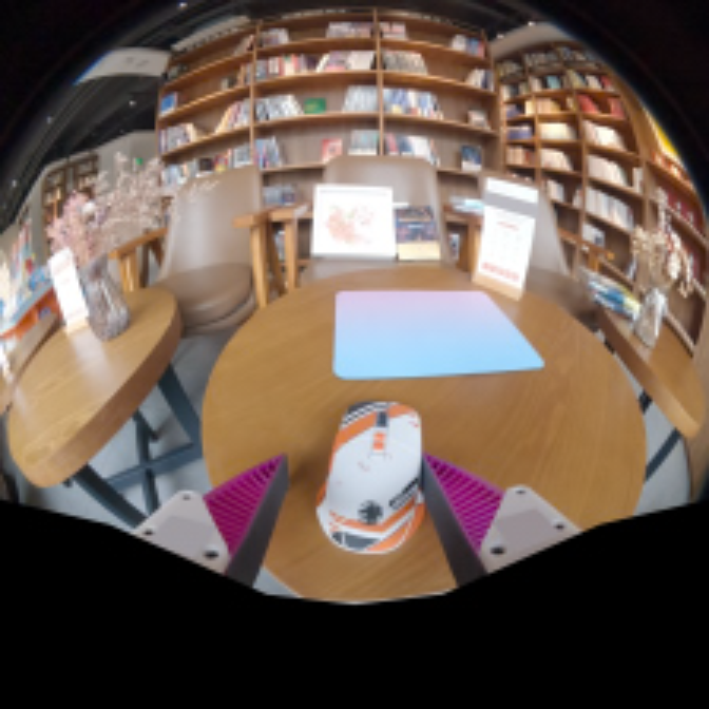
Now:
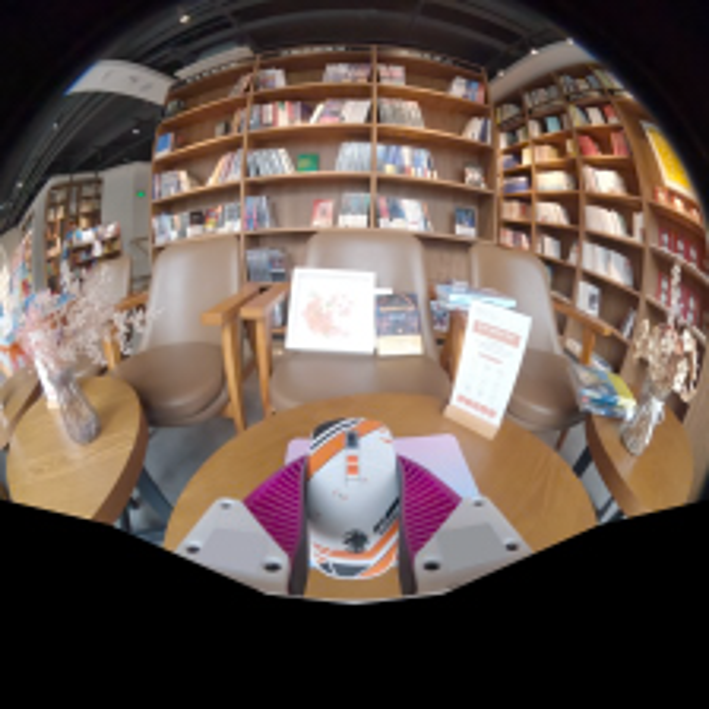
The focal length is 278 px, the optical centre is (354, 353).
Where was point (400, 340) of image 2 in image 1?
[419, 246]
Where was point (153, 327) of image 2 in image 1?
[172, 257]
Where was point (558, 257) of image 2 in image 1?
[563, 201]
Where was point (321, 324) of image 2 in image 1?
[343, 233]
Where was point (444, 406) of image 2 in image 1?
[471, 277]
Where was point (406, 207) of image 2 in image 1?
[413, 143]
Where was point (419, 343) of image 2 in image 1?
[437, 249]
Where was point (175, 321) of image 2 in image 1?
[196, 246]
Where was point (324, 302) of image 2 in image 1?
[346, 214]
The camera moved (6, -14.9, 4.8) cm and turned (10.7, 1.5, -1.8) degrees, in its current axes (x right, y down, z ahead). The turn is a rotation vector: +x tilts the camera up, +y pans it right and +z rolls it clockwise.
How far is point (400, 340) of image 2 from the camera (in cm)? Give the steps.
Match in image 1: (419, 246)
Lens distortion: too large to triangulate
Depth by eye: about 91.2 cm
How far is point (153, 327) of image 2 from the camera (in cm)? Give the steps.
Match in image 1: (172, 257)
Lens distortion: too large to triangulate
Depth by eye: about 91.9 cm
